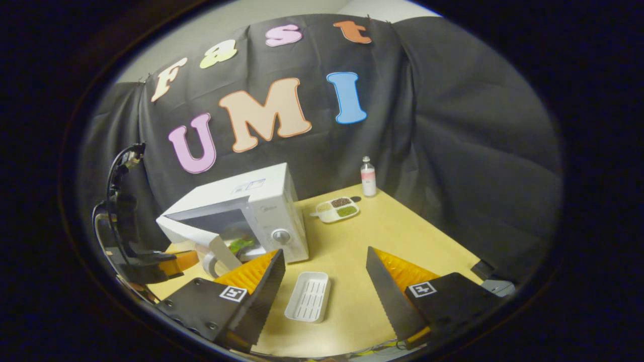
I'm trying to figure out if pixel (x=269, y=262) or pixel (x=256, y=280) is closer to the camera. Which?
pixel (x=256, y=280)
Checking: how far is pixel (x=358, y=171) from my camera right now in centimetres?
79.5 cm
Would you say pixel (x=411, y=180) lies more than 40 cm from where the camera is? (yes/no)
yes
Find the real distance, not the image one, between pixel (x=354, y=114) and pixel (x=269, y=262). In centimetres, please.
74.2 cm
From the camera, how far is pixel (x=408, y=278) in centimetres?
7.9 cm
